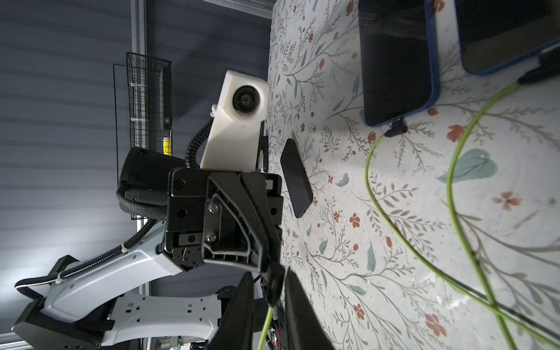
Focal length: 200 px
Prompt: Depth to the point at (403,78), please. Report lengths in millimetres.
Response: Its depth is about 172 millimetres.

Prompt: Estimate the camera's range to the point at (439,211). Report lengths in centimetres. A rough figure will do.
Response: Looks like 15 centimetres.

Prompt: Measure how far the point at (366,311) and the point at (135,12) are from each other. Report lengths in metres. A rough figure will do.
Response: 0.79 metres

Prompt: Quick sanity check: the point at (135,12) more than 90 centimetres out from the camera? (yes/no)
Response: no

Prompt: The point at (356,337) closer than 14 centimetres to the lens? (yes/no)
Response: no

